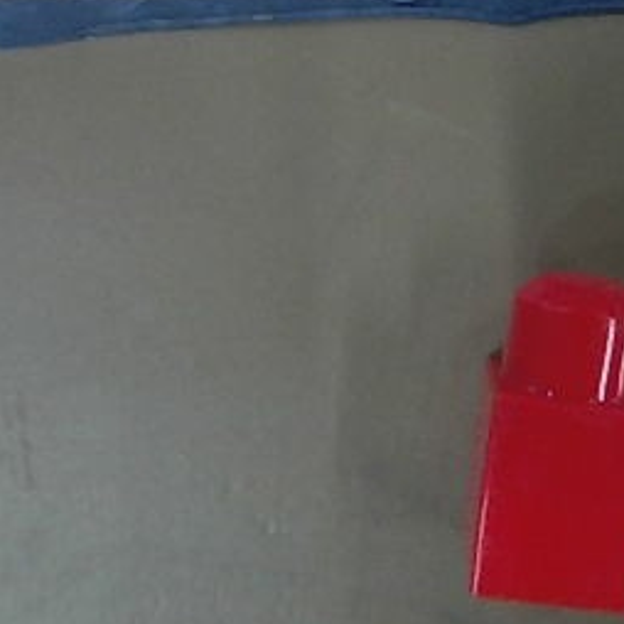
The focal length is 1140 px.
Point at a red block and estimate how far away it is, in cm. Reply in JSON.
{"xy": [573, 453], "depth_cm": 20.1}
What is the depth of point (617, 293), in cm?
21.7
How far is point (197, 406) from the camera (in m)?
0.229
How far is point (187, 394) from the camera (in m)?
0.229
